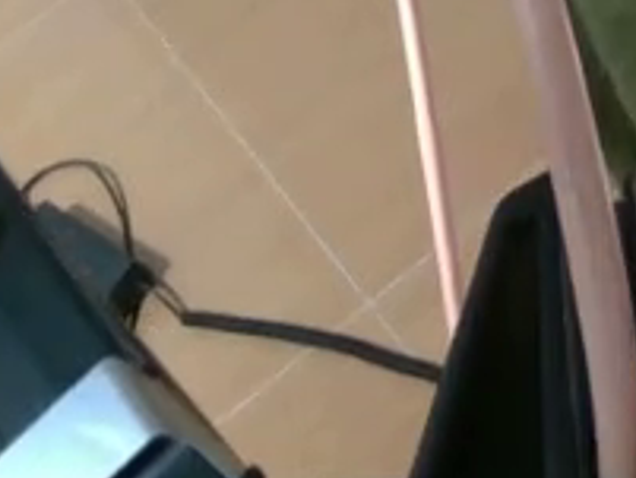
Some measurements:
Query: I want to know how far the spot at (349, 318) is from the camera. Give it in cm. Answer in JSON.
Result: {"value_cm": 130.3}
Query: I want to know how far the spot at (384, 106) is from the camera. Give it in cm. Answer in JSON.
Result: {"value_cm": 141.7}
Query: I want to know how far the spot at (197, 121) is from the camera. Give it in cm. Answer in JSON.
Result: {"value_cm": 155.5}
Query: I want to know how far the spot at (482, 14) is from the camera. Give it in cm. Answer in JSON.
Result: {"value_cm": 131.3}
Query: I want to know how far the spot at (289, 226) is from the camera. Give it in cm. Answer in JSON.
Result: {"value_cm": 140.3}
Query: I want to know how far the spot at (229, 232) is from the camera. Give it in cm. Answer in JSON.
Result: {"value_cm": 144.4}
